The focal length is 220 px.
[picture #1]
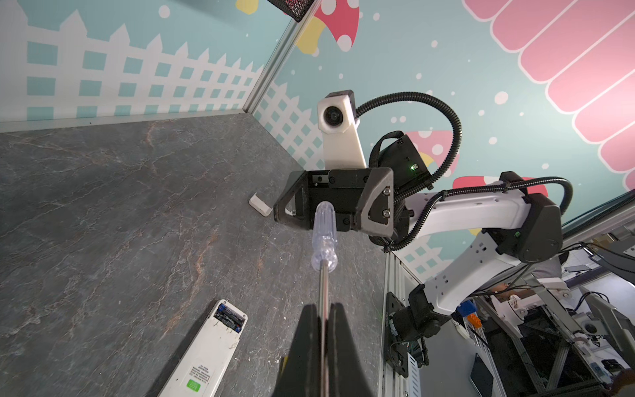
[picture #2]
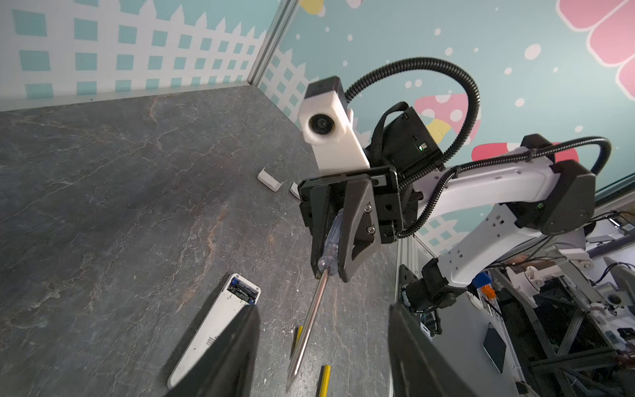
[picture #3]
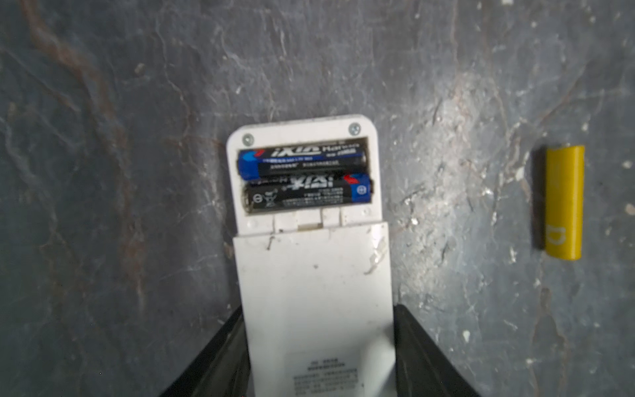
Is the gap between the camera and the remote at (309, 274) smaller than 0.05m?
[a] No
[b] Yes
[a] No

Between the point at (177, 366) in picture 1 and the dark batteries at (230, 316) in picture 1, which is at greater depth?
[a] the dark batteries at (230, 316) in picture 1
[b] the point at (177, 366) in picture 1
[a] the dark batteries at (230, 316) in picture 1

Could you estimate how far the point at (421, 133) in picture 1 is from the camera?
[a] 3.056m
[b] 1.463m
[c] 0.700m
[c] 0.700m

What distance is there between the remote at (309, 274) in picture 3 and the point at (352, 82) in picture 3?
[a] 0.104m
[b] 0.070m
[b] 0.070m

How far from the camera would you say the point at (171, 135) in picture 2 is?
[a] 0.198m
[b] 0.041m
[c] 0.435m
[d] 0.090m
[c] 0.435m

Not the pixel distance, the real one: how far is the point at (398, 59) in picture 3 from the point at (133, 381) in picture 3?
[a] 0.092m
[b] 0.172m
[b] 0.172m

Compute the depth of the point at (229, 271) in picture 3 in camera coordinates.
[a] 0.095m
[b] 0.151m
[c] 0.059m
[a] 0.095m

